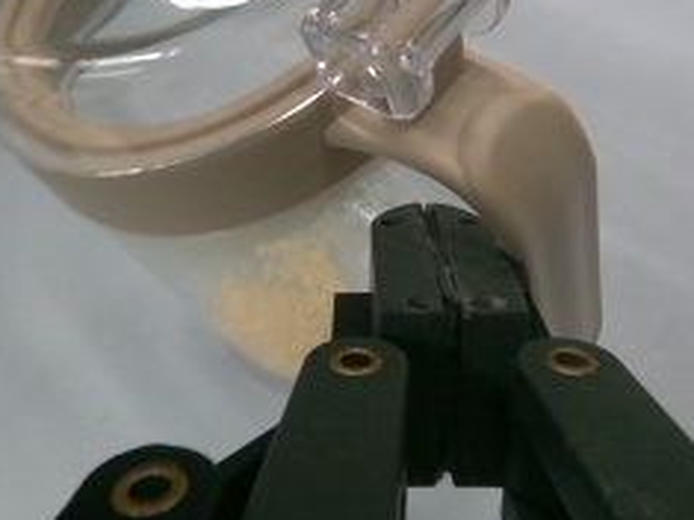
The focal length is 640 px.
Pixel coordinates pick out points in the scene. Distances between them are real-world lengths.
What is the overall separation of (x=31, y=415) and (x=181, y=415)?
4.8cm

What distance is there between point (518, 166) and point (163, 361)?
130 millimetres

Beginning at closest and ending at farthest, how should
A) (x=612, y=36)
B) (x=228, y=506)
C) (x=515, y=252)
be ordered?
1. (x=228, y=506)
2. (x=515, y=252)
3. (x=612, y=36)

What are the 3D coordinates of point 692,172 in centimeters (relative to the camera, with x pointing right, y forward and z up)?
(9.0, 16.1, 2.3)

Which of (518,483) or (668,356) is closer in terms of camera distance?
(518,483)

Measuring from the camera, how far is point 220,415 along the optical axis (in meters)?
0.169

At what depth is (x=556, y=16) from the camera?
20.1 centimetres

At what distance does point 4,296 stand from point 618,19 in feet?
0.703

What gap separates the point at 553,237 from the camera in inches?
3.47

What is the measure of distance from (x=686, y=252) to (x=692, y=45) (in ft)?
0.229

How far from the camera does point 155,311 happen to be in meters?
0.191

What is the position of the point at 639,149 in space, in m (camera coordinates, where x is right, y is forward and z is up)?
(0.079, 0.169, 0.030)

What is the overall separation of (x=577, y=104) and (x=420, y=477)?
0.452ft

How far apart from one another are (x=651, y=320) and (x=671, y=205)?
3.3cm

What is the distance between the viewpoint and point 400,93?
3.01 inches

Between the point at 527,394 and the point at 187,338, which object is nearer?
the point at 527,394

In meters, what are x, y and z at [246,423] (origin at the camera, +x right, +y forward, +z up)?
(-0.025, 0.165, -0.041)

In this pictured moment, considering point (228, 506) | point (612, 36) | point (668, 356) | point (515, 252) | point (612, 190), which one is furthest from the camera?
point (612, 36)

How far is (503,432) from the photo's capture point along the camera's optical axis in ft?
0.253

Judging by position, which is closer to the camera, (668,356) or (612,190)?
(668,356)

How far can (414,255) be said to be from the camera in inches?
3.52

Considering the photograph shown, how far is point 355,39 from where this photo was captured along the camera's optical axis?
0.076 metres

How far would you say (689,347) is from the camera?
14.2 cm
